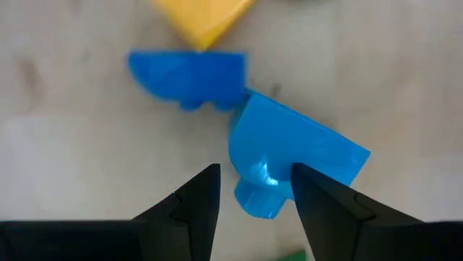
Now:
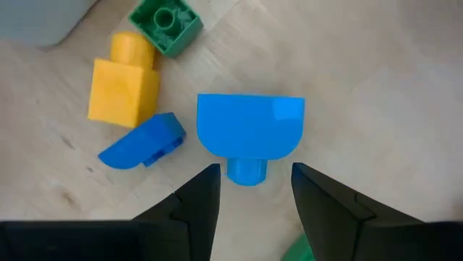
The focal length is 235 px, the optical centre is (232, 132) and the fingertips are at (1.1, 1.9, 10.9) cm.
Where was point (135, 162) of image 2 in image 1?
[174, 95]
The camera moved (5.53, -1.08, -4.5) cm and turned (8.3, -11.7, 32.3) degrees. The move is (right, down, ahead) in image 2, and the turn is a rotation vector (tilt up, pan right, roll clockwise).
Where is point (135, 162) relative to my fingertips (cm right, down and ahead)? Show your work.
Same point in image 1: (174, 95)
Lens distortion: small
With the camera's turn undone = (174, 95) rotated by (-8.3, 11.7, -32.3) degrees = (220, 151)
Disparity in x = 220 − 135 = 85 px
Pixels from centre = 220 − 232 = -12 px
Depth = (focal length × move right − pixels from centre × move ahead) ÷ disparity = (235 × 5.53 − (-12) × (-4.5)) ÷ 85 = (1299.55 − 54) ÷ 85 = 1245.55 ÷ 85 = 14.7 cm
Right of the camera = (x − centre x) × depth ÷ focal length = (135 − 232) × 14.7 ÷ 235 = -6.1 cm
Down from the camera = (y − centre y) × depth ÷ focal length = (162 − 132) × 14.7 ÷ 235 = 1.9 cm
Offset = (right, down, depth) − fingertips = (-6.1, 1.9, 14.7) − (1.1, 1.9, 10.9) = (-7.2, 0.0, 3.8) cm
Between the fingers? no
